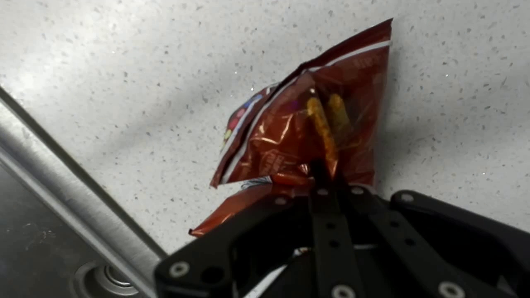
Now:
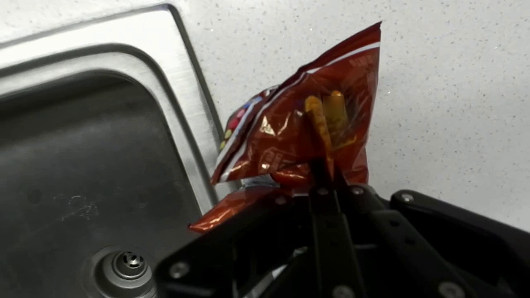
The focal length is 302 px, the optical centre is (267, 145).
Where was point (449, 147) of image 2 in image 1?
[431, 61]
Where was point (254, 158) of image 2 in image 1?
moved
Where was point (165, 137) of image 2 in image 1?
hidden
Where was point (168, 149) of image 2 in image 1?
hidden
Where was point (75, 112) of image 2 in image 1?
out of view
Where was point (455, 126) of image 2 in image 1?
[432, 18]
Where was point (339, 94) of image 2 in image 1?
moved
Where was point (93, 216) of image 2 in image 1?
[53, 240]
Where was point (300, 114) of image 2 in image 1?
moved
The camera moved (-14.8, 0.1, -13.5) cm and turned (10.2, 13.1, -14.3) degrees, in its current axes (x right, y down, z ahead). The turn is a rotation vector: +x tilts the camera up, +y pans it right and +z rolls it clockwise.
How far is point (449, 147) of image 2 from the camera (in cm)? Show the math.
Match in image 1: (431, 61)
Lens distortion: small
With the camera's turn undone = (431, 61) rotated by (-10.2, -13.1, 14.3) degrees = (356, 151)
Disparity in x = 356 - 449 = -93 px
Pixels from centre = 356 - 267 = 89 px
Depth = (focal length × move right - pixels from centre × move ahead) / disparity = (302 × (-14.8) - 89 × (-13.5)) / (-93) = (-4469.6 - (-1201.5)) / (-93) = -3268.1 / (-93) = 35.1 cm
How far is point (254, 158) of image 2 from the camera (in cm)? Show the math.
Match in image 1: it moved, so can't triangulate
Depth ≈ 14.4 cm
